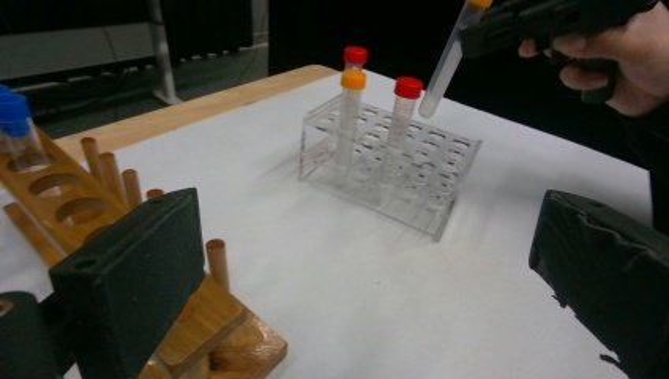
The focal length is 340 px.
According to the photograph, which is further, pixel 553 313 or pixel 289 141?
pixel 289 141

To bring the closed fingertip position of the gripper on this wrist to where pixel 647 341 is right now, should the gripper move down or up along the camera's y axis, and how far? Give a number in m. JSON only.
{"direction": "down", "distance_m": 0.019}

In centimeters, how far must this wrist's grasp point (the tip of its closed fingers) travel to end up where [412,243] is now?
20.8

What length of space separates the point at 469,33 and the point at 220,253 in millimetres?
246

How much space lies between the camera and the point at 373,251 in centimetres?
29.4

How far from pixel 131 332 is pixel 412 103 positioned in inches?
9.85

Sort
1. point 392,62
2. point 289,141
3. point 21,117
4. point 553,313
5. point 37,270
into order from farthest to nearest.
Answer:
point 392,62 → point 289,141 → point 553,313 → point 37,270 → point 21,117

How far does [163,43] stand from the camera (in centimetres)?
159.5

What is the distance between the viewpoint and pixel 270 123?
0.45m

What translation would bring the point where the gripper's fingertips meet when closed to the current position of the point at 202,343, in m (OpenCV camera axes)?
(-0.060, 0.051, 0.016)

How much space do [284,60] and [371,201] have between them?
1383 millimetres

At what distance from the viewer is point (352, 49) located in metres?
0.33

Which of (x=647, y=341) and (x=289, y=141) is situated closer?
(x=647, y=341)

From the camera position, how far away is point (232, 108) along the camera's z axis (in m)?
0.52

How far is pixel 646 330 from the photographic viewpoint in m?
0.06

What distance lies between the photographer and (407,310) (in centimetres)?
25.1

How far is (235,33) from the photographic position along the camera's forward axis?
2470 millimetres

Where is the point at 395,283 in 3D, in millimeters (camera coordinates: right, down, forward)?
(48, 74, 270)

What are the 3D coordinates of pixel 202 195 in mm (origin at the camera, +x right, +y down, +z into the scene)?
(-125, 5, 325)

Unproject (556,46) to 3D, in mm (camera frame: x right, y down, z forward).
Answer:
(174, -113, 267)

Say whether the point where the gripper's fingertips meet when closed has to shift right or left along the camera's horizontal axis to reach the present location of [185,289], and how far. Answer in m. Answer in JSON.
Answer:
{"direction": "left", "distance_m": 0.045}

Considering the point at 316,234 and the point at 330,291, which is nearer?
the point at 330,291

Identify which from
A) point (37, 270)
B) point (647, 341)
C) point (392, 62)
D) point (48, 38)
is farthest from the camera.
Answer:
point (48, 38)

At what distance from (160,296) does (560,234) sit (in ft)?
0.29

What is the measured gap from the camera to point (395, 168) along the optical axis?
0.30 meters

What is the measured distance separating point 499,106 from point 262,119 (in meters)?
0.70

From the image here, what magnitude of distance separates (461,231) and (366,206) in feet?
0.31
